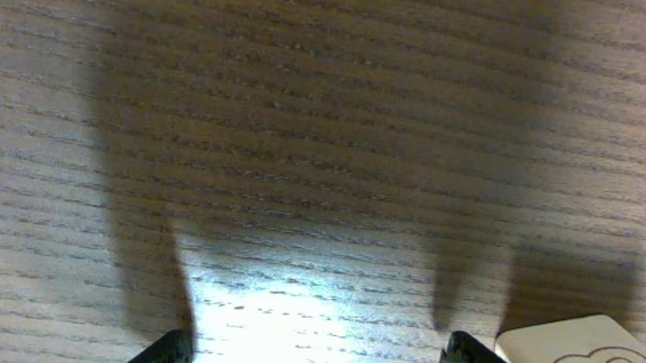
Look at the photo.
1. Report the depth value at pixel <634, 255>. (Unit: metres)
0.10
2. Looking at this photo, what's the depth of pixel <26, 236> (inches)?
3
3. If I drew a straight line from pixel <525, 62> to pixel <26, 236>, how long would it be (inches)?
4
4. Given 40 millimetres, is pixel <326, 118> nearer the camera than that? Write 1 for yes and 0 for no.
0
